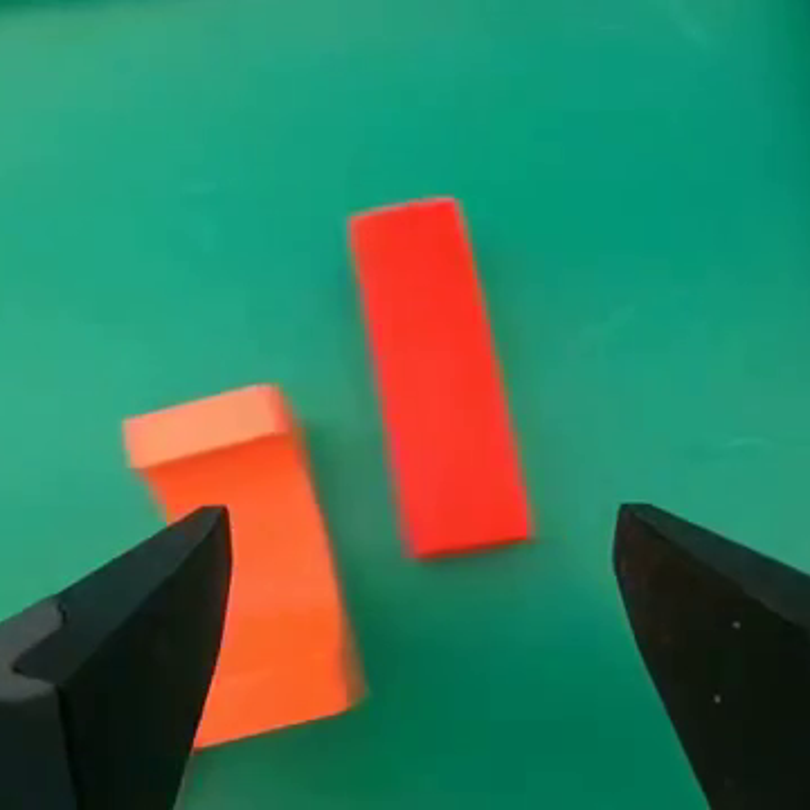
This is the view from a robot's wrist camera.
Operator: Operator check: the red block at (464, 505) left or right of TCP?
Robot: Right.
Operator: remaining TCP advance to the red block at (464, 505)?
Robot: 0.036 meters.
